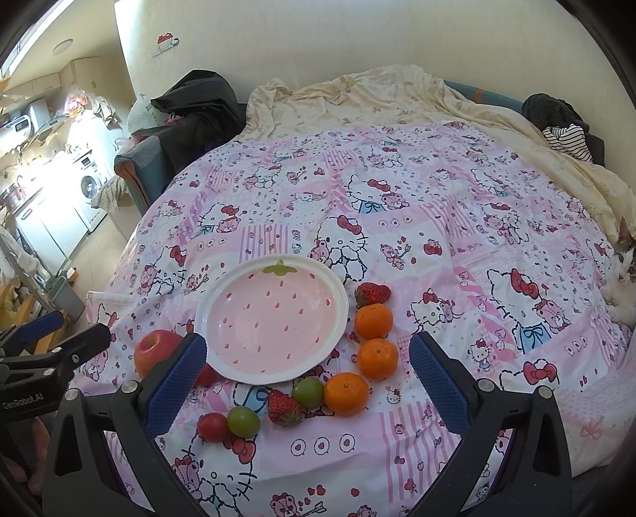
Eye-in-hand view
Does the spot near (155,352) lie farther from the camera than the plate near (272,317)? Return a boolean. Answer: false
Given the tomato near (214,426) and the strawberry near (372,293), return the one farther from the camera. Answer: strawberry
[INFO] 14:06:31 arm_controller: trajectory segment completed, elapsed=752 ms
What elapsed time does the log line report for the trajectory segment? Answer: 752 ms
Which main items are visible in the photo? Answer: A plate, assorted fruit, printed bedding, dark clothing, a washing machine and gripper jaws are visible.
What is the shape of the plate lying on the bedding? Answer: Round
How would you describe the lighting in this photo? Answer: The scene is brightly lit, with the area at the upper left appearing especially bright.
